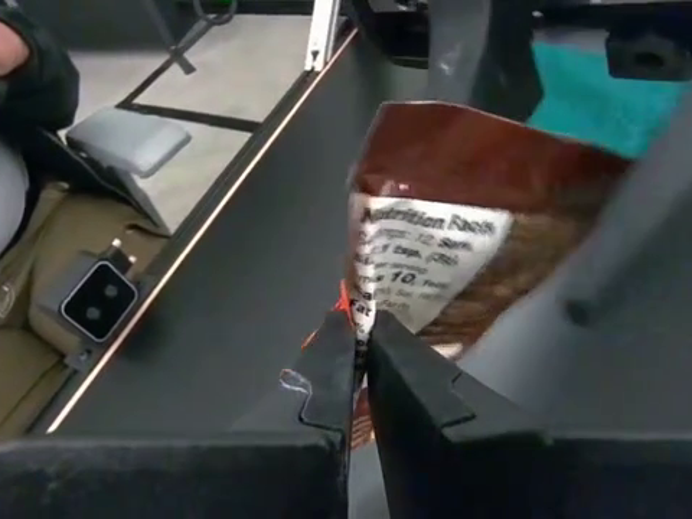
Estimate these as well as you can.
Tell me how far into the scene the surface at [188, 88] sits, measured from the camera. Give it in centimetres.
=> about 249.0cm
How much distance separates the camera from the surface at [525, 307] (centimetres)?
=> about 27.9cm
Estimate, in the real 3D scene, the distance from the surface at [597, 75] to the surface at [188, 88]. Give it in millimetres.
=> about 2491mm
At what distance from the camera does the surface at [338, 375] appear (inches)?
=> about 2.9in
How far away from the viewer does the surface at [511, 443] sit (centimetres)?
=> about 4.2cm
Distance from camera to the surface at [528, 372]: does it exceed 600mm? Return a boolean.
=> false
